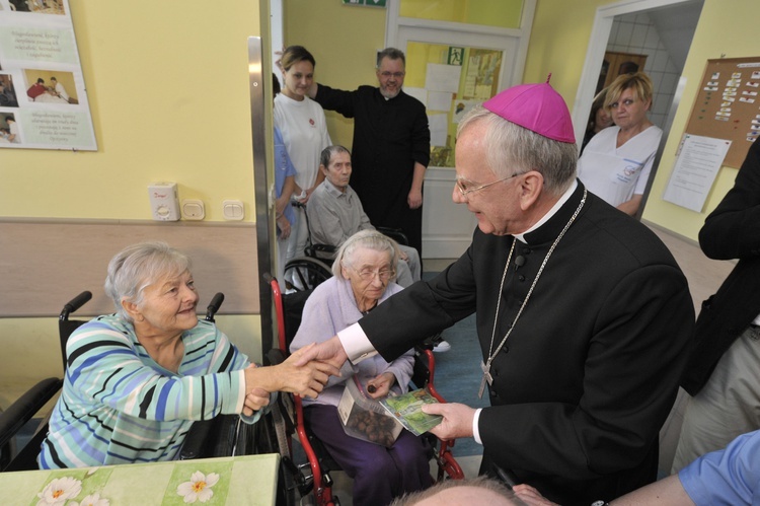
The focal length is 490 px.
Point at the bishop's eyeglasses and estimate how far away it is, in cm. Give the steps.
Position in the image: (469, 190)
Edges: (457, 189), (524, 172)
Size in pixels = √((524 − 457)² + (189 − 172)²) = 69 px
Actual size ≈ 12.2 cm
Depth = focal length × actual size / size in pixels = 490 × 12.2 / 69 = 86.6 cm
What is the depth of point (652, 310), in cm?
76.0
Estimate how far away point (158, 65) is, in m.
1.246
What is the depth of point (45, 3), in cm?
116.0
